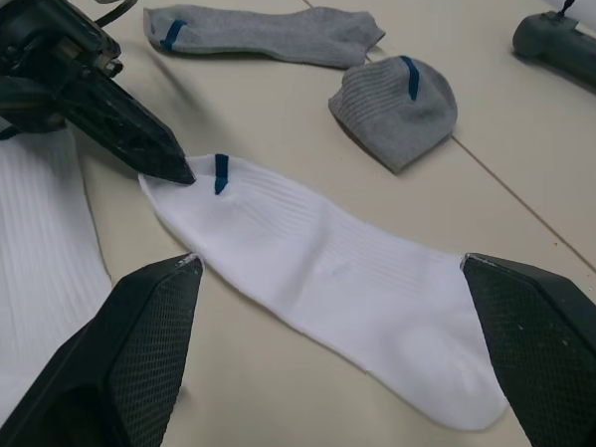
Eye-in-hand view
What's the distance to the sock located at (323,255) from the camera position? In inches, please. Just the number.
8.5

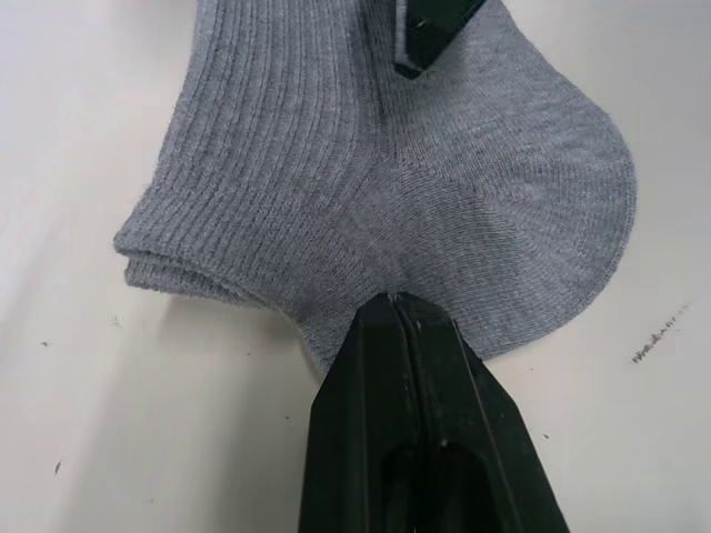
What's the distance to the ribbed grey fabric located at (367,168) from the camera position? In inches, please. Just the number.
3.8

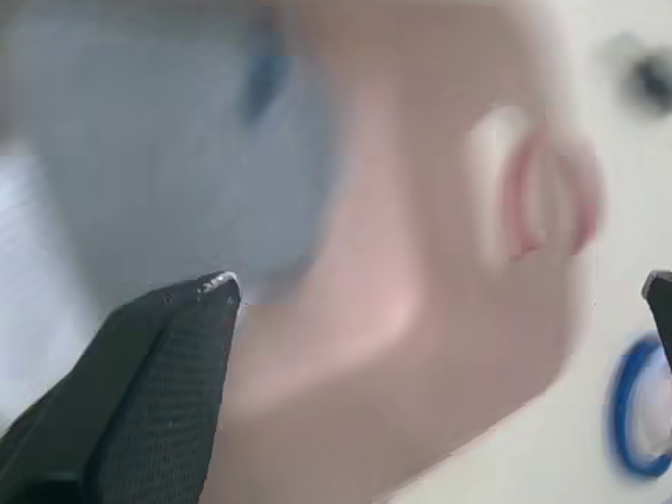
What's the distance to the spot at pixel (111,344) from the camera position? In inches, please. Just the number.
2.9

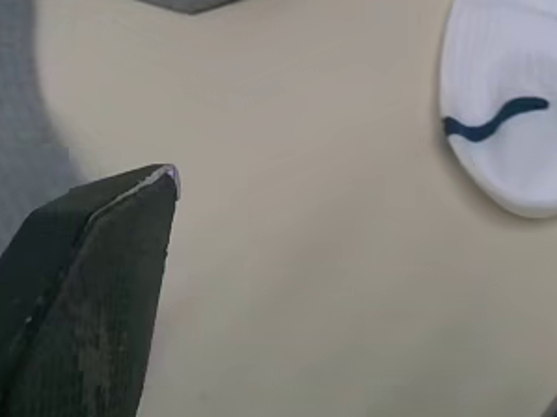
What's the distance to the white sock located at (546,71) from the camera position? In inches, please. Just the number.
10.4

